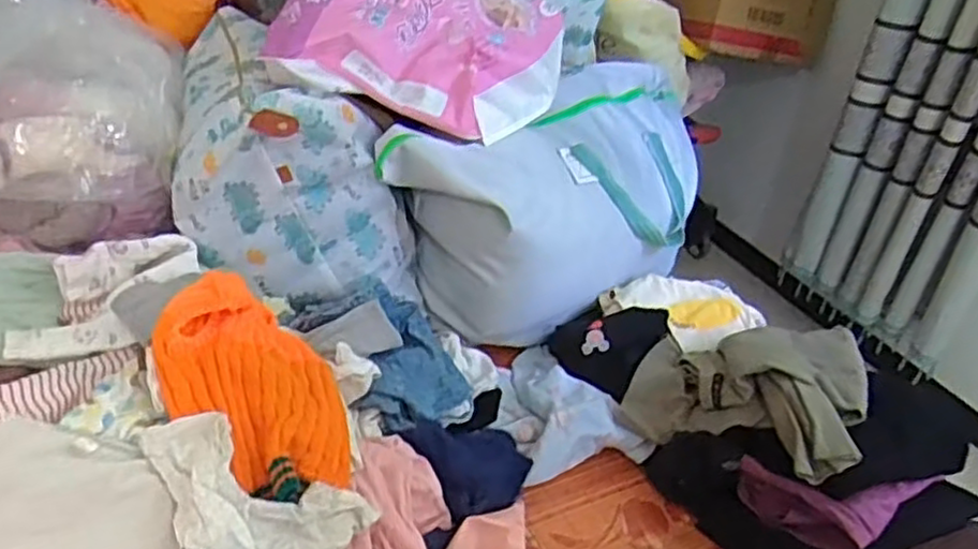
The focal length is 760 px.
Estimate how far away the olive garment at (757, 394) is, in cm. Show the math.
Edge pixels: (618, 406), (868, 405)
Physical span ≈ 34.6 cm
Span in the image = √((868 − 618)² + (406 − 405)²) = 250 px
Distance = focal length × physical span / span in the image = 760 × 34.6 / 250 = 105.2 cm
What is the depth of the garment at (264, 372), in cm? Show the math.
Edge pixels: (163, 308), (348, 488)
Physical span ≈ 28.3 cm
Span in the image = √((348 − 163)² + (488 − 308)²) = 258 px
Distance = focal length × physical span / span in the image = 760 × 28.3 / 258 = 83.4 cm
